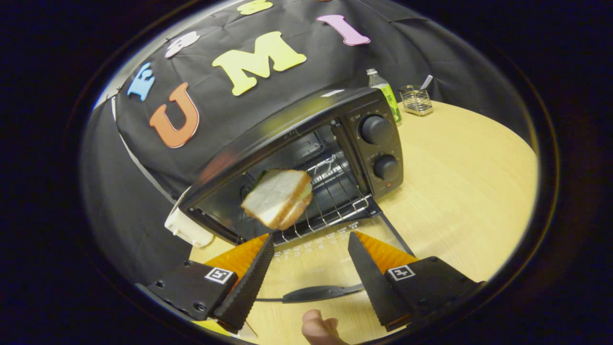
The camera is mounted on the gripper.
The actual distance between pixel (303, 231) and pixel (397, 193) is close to 16.8 cm.
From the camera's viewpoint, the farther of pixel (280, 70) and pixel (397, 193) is pixel (280, 70).
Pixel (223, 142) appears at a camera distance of 53.9 cm.
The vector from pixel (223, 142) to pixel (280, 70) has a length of 39.3 cm.
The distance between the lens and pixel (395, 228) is 19.1 cm.
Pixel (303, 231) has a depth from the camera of 20.3 cm.
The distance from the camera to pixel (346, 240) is 21.8 cm.
